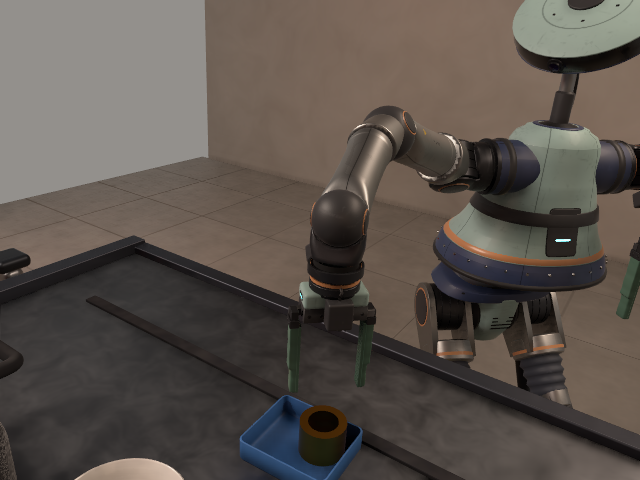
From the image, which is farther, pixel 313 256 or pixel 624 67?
pixel 624 67

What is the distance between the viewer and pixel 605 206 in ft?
11.219

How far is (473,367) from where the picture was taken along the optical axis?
231.7cm

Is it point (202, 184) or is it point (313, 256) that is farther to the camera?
point (202, 184)

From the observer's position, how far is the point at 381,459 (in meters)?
0.772

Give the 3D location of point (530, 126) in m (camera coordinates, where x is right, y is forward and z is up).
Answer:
(0.440, 1.119, 0.237)

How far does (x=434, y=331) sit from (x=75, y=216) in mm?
3069

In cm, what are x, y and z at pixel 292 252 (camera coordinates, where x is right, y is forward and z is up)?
(-17.1, 332.4, -7.8)

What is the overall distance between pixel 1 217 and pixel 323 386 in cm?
343.6

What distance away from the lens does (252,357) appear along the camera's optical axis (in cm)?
98.2

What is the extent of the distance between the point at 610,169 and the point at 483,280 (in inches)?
13.73

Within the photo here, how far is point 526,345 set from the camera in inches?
54.85

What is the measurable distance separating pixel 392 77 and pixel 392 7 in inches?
18.80

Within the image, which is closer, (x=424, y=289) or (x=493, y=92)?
(x=424, y=289)

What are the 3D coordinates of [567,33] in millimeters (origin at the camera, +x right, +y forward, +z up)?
(469, 1015, 391)

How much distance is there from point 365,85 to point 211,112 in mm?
1687

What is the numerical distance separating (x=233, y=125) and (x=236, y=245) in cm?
195.9

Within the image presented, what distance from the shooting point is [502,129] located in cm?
363.5

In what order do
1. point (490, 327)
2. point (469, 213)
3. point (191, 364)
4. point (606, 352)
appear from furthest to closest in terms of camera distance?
1. point (606, 352)
2. point (490, 327)
3. point (469, 213)
4. point (191, 364)

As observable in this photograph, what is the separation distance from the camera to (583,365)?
7.802 ft

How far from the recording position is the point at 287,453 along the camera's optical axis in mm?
768

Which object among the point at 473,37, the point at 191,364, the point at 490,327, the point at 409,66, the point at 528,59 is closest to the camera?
the point at 191,364

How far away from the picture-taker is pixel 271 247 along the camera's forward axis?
11.078 ft
